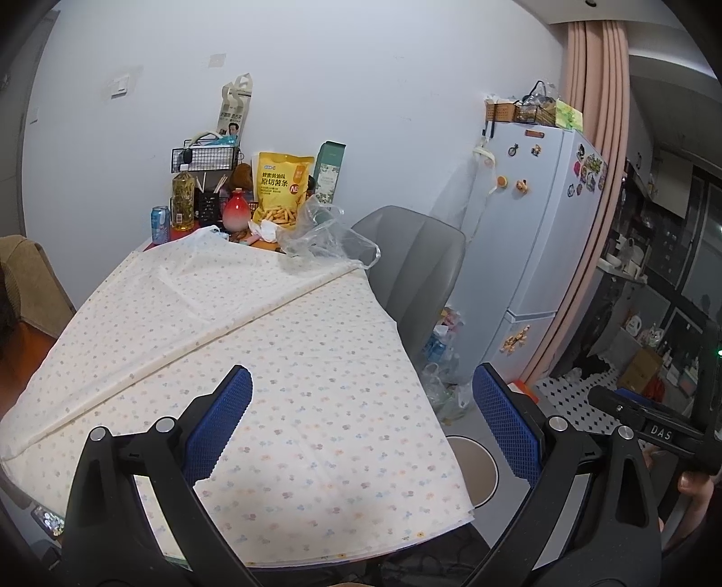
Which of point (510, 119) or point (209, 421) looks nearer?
point (209, 421)

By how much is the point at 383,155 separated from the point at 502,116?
25.58 inches

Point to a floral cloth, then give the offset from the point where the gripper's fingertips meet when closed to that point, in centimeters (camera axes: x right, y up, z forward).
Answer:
[253, 343], offset (-17.8, -5.6, 30.0)

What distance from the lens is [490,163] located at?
113.9 cm

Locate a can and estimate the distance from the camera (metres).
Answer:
[159,225], 0.646 metres

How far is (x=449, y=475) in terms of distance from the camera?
281 millimetres

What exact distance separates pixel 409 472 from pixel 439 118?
1.362 m

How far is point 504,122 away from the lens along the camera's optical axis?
3.403ft

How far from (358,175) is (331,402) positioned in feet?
3.369

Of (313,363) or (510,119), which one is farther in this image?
(510,119)

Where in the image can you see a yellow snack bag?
[281,190]

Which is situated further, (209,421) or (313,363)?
(313,363)

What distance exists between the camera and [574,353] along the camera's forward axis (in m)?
1.542

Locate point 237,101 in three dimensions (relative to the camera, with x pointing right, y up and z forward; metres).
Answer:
(-0.452, 0.685, 0.771)

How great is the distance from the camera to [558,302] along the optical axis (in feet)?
3.890

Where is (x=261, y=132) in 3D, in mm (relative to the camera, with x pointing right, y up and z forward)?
(-401, 637, 946)

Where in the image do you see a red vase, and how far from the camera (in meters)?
(236, 211), 0.833 meters

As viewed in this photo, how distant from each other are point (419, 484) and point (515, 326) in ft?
3.462

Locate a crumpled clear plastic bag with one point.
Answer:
(325, 239)

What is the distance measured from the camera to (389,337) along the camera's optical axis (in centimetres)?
53.0

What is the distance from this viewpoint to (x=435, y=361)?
1264 millimetres

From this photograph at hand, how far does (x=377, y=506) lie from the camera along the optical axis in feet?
0.772
